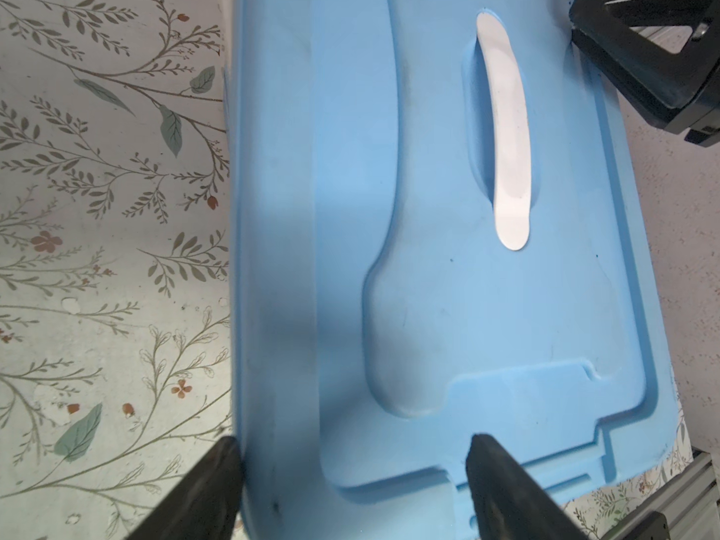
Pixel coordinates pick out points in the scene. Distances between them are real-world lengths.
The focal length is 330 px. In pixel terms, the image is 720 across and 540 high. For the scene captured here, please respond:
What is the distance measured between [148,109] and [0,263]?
0.140 metres

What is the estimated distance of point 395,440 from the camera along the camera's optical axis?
0.113 metres

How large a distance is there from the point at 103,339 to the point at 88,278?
0.041m

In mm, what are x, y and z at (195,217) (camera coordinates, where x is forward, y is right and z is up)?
(267, -131, 39)

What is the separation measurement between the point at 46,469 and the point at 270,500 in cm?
21.7

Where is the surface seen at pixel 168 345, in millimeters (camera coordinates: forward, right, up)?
(246, -140, -51)

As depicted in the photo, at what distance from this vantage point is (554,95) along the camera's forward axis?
0.602 feet

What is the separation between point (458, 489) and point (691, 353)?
2.531ft

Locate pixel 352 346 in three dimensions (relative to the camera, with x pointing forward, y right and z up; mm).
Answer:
(108, -3, -23)

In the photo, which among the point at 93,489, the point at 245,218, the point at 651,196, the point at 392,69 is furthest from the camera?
the point at 651,196

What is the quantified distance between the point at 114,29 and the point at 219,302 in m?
0.218

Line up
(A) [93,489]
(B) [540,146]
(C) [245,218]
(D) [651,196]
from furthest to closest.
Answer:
(D) [651,196]
(A) [93,489]
(B) [540,146]
(C) [245,218]

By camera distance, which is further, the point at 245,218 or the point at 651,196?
the point at 651,196

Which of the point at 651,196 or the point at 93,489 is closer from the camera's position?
the point at 93,489

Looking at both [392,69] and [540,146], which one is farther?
[540,146]

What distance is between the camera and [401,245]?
0.118 meters

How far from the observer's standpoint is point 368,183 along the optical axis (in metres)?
0.115

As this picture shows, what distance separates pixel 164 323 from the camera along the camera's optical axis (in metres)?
0.247

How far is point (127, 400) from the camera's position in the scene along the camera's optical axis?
0.230 metres

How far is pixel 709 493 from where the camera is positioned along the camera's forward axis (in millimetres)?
583

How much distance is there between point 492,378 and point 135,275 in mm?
245

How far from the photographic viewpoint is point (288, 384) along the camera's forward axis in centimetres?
9.3

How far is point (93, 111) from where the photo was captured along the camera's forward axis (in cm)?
24.6
